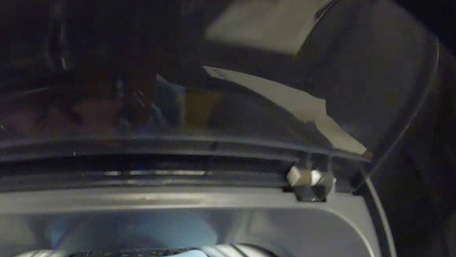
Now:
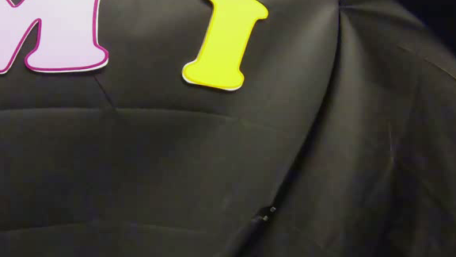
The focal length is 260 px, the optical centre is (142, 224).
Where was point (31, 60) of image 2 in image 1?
out of view
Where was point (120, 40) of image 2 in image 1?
out of view
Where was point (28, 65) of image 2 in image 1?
out of view
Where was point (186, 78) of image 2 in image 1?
out of view
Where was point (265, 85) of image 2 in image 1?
out of view
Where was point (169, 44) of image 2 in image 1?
out of view
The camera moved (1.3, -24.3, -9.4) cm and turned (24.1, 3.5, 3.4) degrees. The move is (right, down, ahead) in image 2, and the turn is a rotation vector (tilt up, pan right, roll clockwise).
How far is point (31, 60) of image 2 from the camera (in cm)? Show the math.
In image 1: out of view, so can't triangulate
Depth by eye: about 34.6 cm
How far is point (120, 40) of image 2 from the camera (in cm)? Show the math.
In image 1: out of view, so can't triangulate
Depth by eye: about 35.4 cm
